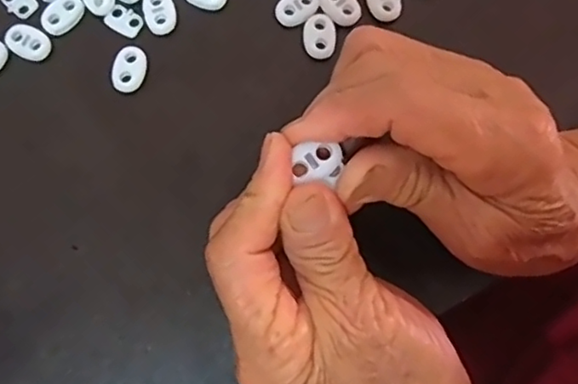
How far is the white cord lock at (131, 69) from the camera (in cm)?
29.4
